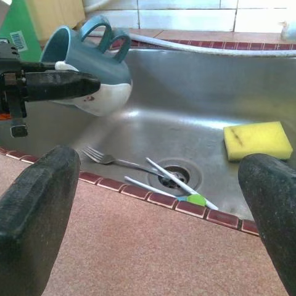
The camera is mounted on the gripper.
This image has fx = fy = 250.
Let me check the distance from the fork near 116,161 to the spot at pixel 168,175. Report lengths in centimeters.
Around 10.1 centimeters
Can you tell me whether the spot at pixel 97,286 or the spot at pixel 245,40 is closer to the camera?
The spot at pixel 97,286
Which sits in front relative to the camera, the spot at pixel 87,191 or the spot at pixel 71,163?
The spot at pixel 71,163
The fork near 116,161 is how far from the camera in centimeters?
Around 44.8 centimeters
